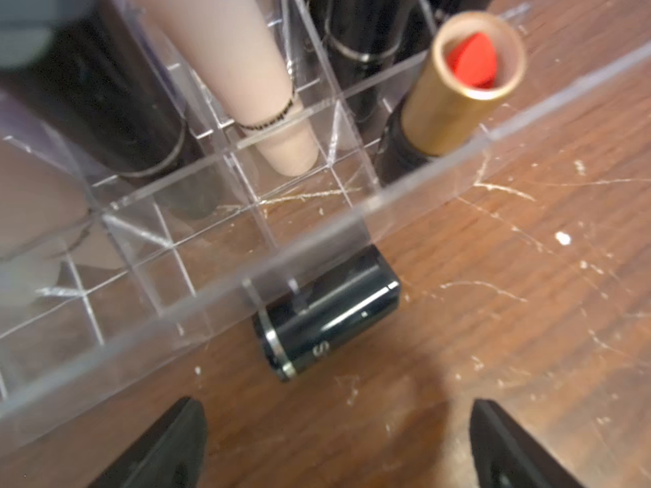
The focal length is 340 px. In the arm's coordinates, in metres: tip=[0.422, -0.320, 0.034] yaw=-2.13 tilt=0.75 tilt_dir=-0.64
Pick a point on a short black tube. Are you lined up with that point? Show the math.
Short black tube: pixel (328, 312)
Where the gripper would land if lowered vertically: (331, 398)
Offset right in the image: about -0.002 m
Offset up in the image: about 0.024 m
Image right, in the arm's axes = (cos(yaw), sin(yaw)) = (cos(-2.13), sin(-2.13)) = (-0.531, -0.848)
Image up, in the arm's axes = (-sin(yaw), cos(yaw)) = (0.848, -0.531)
Move = offset right * image right + offset up * image up = -0.002 * (-0.531, -0.848) + 0.024 * (0.848, -0.531) = (0.021, -0.011) m
Target = tip + move = (0.422, -0.320) + (0.021, -0.011) = (0.443, -0.331) m
Distance to move = sqrt(0.021^2 + (-0.011)^2) = 0.024 m
Lined up (within 0.02 m)? 0.024 >= 0.02, so no
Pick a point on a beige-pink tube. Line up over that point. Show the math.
Beige-pink tube: pixel (215, 42)
Where the gripper would land if lowered vertically: (331, 398)
Offset right in the image: about -0.027 m
Offset up in the image: about 0.072 m
Image right, in the arm's axes = (cos(yaw), sin(yaw)) = (cos(-2.13), sin(-2.13)) = (-0.531, -0.848)
Image up, in the arm's axes = (-sin(yaw), cos(yaw)) = (0.848, -0.531)
Move = offset right * image right + offset up * image up = -0.027 * (-0.531, -0.848) + 0.072 * (0.848, -0.531) = (0.075, -0.015) m
Target = tip + move = (0.422, -0.320) + (0.075, -0.015) = (0.497, -0.335) m
Distance to move = sqrt(0.075^2 + (-0.015)^2) = 0.076 m
Lined up before the move (within 0.02 m)? 0.076 >= 0.02, so no
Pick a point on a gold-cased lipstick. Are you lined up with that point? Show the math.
Gold-cased lipstick: pixel (452, 106)
Where the gripper would land if lowered vertically: (331, 398)
Offset right in the image: about 0.020 m
Offset up in the image: about 0.059 m
Image right, in the arm's axes = (cos(yaw), sin(yaw)) = (cos(-2.13), sin(-2.13)) = (-0.531, -0.848)
Image up, in the arm's axes = (-sin(yaw), cos(yaw)) = (0.848, -0.531)
Move = offset right * image right + offset up * image up = 0.020 * (-0.531, -0.848) + 0.059 * (0.848, -0.531) = (0.039, -0.048) m
Target = tip + move = (0.422, -0.320) + (0.039, -0.048) = (0.461, -0.368) m
Distance to move = sqrt(0.039^2 + (-0.048)^2) = 0.062 m
Lined up (within 0.02 m)? 0.062 >= 0.02, so no
